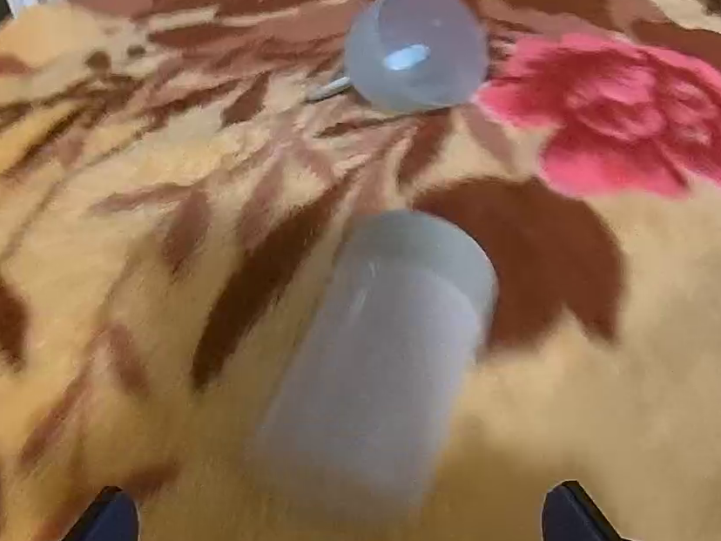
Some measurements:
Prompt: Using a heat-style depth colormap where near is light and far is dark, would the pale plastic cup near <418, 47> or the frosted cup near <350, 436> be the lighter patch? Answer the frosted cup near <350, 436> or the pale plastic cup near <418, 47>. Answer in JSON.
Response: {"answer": "the frosted cup"}

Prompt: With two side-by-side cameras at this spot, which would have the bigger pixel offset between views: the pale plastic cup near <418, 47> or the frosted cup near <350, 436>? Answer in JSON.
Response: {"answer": "the frosted cup"}

